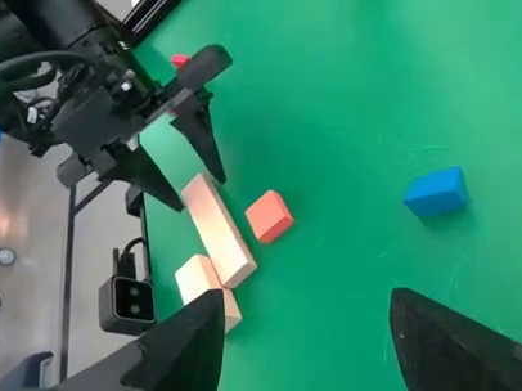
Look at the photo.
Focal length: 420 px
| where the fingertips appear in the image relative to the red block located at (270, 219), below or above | Below. |
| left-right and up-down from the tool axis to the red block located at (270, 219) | 1 cm to the left, 5 cm down. |
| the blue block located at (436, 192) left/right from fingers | 9 cm to the right. |
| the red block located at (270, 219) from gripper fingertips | 22 cm. |
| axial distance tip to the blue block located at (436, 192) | 14 cm. |
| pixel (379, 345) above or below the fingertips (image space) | Below. |
